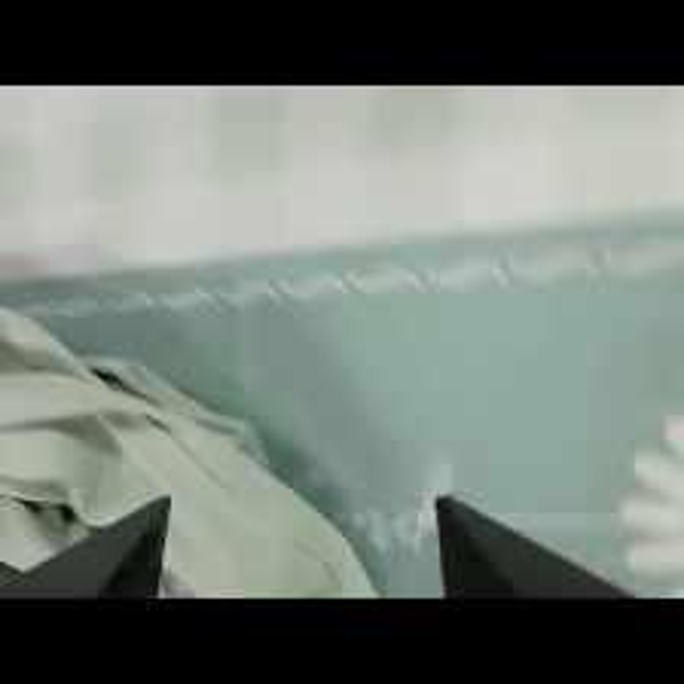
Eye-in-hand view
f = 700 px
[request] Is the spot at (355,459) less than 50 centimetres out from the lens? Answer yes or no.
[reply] yes
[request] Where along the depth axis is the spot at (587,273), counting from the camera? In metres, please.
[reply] That's 0.300 metres.
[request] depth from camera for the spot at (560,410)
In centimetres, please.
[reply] It's roughly 31.1 centimetres from the lens.
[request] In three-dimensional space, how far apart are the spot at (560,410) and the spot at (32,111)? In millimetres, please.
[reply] 335 millimetres or so.
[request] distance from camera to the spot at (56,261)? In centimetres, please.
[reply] Roughly 41.6 centimetres.
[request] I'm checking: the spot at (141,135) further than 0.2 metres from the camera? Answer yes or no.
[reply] yes
